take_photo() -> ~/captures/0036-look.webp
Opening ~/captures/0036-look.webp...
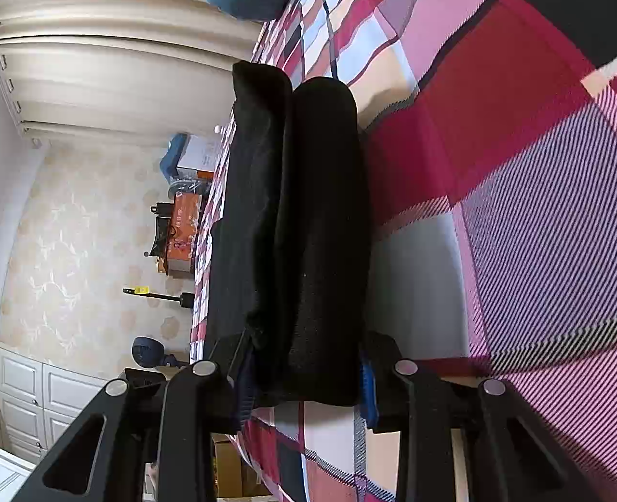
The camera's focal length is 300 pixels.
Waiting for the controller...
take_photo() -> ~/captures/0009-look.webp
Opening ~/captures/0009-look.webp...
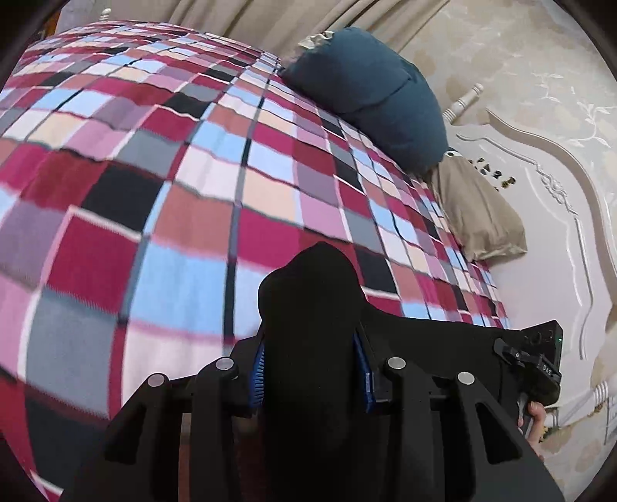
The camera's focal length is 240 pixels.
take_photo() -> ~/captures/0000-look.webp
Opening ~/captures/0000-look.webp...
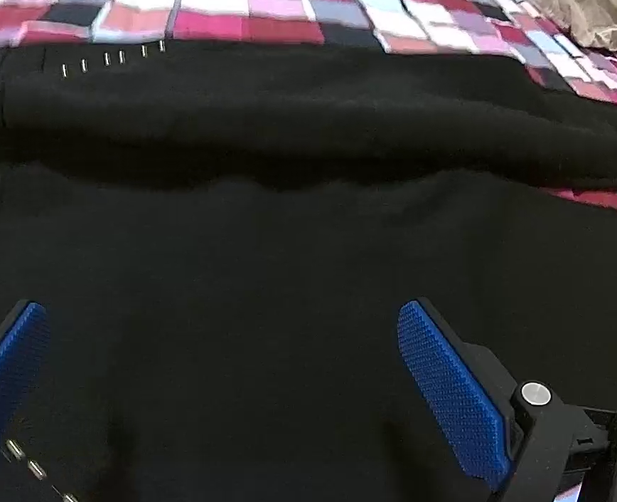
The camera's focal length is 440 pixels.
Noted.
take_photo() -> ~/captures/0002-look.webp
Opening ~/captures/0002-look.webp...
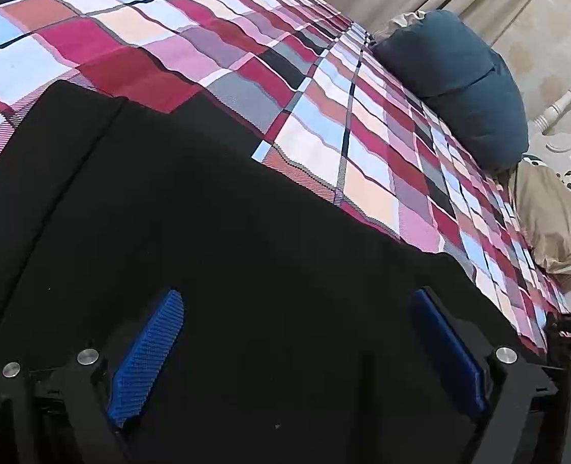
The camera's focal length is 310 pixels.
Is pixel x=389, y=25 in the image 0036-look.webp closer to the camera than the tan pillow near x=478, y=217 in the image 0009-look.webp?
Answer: Yes.
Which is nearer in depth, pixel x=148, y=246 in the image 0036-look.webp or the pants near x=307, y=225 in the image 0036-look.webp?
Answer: The pants near x=307, y=225 in the image 0036-look.webp.
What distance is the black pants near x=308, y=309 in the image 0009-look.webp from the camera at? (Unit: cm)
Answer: 10.4cm.
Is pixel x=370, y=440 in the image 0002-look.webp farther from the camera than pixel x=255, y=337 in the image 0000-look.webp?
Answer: No.
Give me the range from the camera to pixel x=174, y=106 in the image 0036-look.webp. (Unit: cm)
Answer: 168.8cm.
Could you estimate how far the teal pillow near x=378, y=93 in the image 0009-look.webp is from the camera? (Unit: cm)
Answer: 47.8cm.
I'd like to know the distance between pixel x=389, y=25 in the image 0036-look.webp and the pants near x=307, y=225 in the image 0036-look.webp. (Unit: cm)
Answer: 15.0cm.
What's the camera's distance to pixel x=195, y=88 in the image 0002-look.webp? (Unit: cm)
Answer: 20.9cm.
